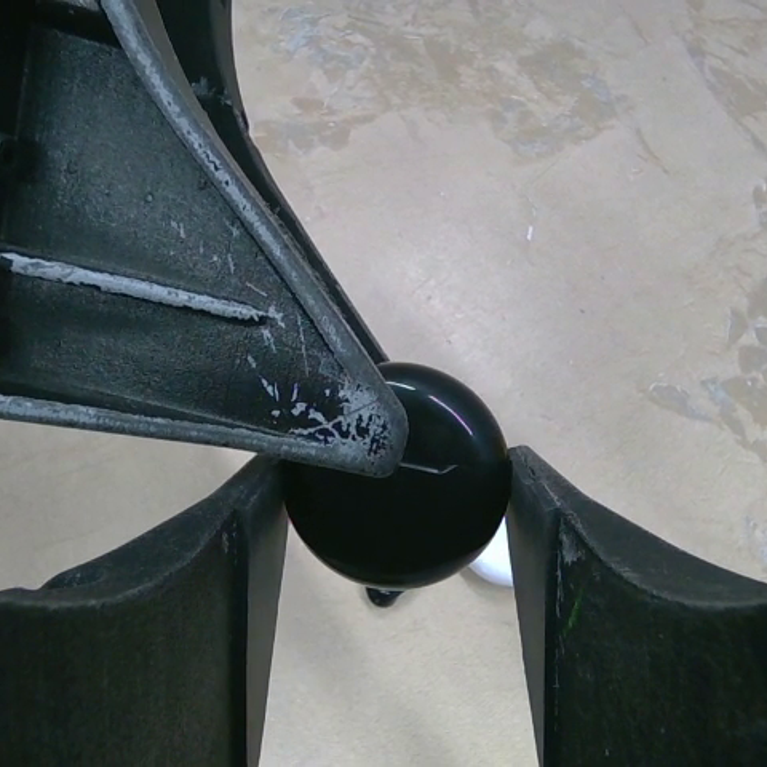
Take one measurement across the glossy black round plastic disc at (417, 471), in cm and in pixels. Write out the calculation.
Physical size ≈ 4.7 cm
Edge pixels: (329, 566), (482, 403)
Size in the image = sqrt((482 - 329)^2 + (566 - 403)^2) = 224 px
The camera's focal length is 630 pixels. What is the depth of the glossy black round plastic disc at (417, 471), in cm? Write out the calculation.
Depth = focal length * physical size / size in the image = 630 * 4.7 / 224 = 13.2 cm
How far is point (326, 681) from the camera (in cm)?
27.4
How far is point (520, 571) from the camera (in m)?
0.128
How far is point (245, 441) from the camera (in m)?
0.108
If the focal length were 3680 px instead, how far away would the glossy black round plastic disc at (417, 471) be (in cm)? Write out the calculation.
Depth = focal length * physical size / size in the image = 3680 * 4.7 / 224 = 77.2 cm
